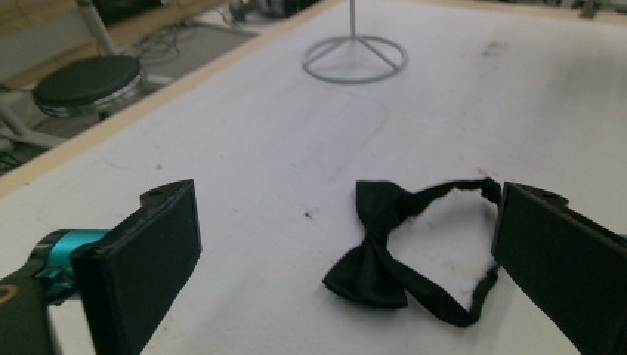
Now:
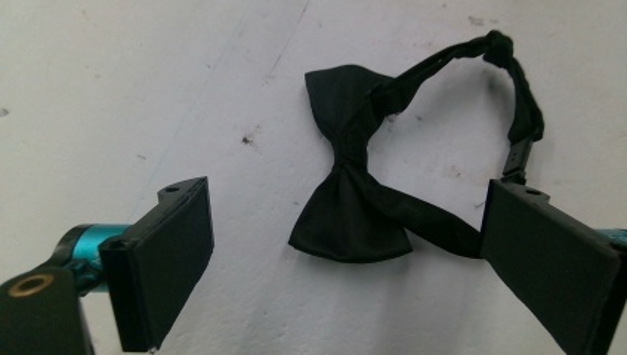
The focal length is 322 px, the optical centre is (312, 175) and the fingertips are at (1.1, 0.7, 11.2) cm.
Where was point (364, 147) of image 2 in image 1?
[387, 232]
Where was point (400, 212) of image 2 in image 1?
[405, 279]
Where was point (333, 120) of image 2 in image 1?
[369, 212]
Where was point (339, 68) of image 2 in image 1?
[380, 182]
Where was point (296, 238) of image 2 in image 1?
[327, 280]
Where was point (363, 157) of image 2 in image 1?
[384, 238]
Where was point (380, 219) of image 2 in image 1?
[389, 279]
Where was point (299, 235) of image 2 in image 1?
[329, 277]
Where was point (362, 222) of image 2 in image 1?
[376, 278]
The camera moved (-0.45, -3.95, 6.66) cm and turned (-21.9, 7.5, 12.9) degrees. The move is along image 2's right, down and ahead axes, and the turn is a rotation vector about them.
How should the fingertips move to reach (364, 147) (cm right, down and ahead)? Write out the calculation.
Match in image 1: (387, 232)
Lens distortion: small
Without the rotation = (387, 232) rotated by (21.9, -7.5, -12.9) degrees = (341, 95)
Disparity in y = 95 - 147 = -52 px
Pixels from centre = 95 - 175 = -80 px
Depth = (focal length * move down - pixels from centre * move ahead) / disparity = (322 * (-3.95) - (-80) * 6.66) / (-52) = (-1271.9 - (-532.8)) / (-52) = -739.1 / (-52) = 14.2 cm
Right of the camera = (x - centre x) * depth / focal length = (364 - 312) * 14.2 / 322 = 2.3 cm
Down from the camera = (y - centre y) * depth / focal length = (147 - 175) * 14.2 / 322 = -1.2 cm
From the fingertips = (right, down, depth) - fingertips = (2.3, -1.2, 14.2) - (1.1, 0.7, 11.2) = (1.2, -1.9, 3.0) cm
Between the fingers? no
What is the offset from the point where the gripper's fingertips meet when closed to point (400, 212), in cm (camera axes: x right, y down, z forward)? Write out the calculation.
Match in image 1: (405, 279)
Lens distortion: small
Without the rotation = (405, 279) rotated by (21.9, -7.5, -12.9) degrees = (364, 135)
Disparity in y = 135 - 212 = -77 px
Pixels from centre = 135 - 175 = -40 px
Depth = (focal length * move down - pixels from centre * move ahead) / disparity = (322 * (-3.95) - (-40) * 6.66) / (-77) = (-1271.9 - (-266.4)) / (-77) = -1005.5 / (-77) = 13.1 cm
Right of the camera = (x - centre x) * depth / focal length = (400 - 312) * 13.1 / 322 = 3.6 cm
Down from the camera = (y - centre y) * depth / focal length = (212 - 175) * 13.1 / 322 = 1.5 cm
From the fingertips = (right, down, depth) - fingertips = (3.6, 1.5, 13.1) - (1.1, 0.7, 11.2) = (2.5, 0.8, 1.9) cm
Between the fingers? maybe
